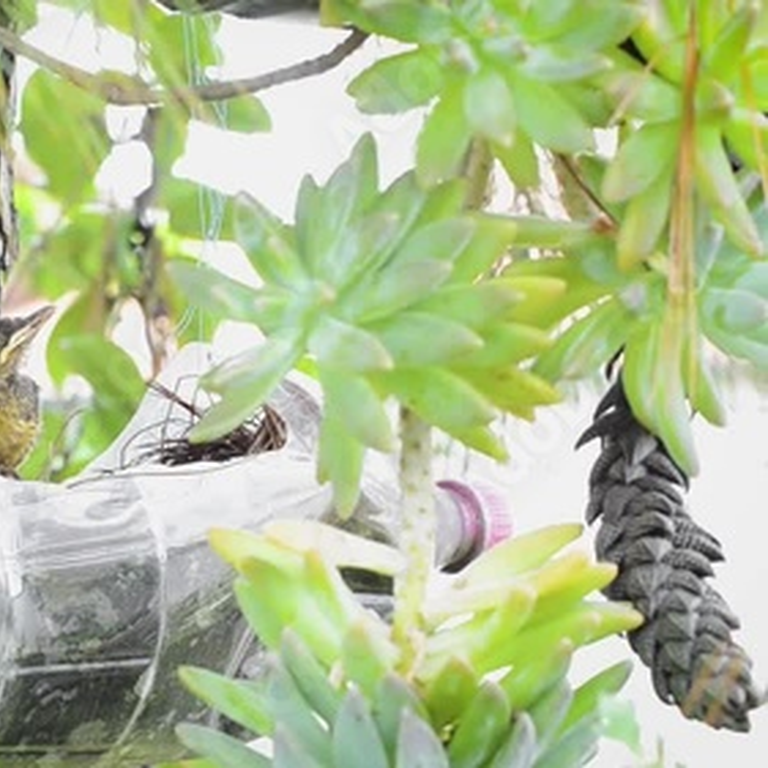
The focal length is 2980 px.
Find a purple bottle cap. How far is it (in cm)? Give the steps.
Pixel: (479, 517)
Endpoints: (471, 485), (485, 550)
Apparent span = sqrt((485 - 471)**2 + (550 - 485)**2) = 66 px
Physical span ~ 2.8 cm
Depth = focal length * physical span / apparent span = 2980 * 2.8 / 66 = 126.4 cm
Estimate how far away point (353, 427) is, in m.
0.922
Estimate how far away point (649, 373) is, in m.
0.955
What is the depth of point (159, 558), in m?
1.208
